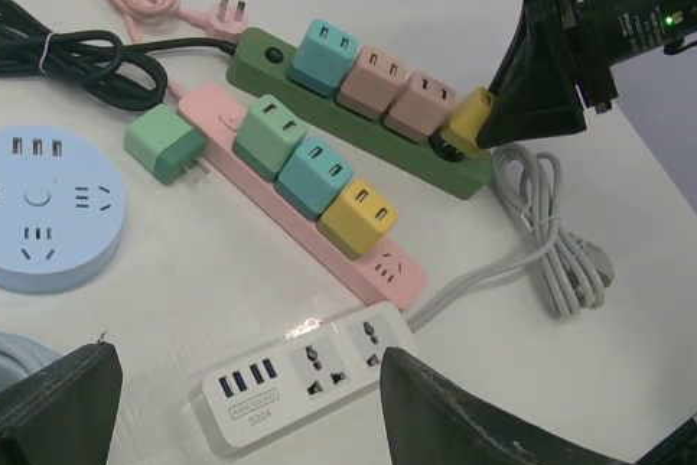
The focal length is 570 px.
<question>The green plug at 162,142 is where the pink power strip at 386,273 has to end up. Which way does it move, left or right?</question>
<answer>left</answer>
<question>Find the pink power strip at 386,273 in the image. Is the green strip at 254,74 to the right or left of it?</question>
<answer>left</answer>
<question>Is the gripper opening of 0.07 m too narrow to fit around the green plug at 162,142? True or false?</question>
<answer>false</answer>
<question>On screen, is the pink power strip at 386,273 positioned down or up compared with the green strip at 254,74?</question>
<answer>down</answer>
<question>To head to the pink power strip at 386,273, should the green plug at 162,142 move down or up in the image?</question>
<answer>down</answer>
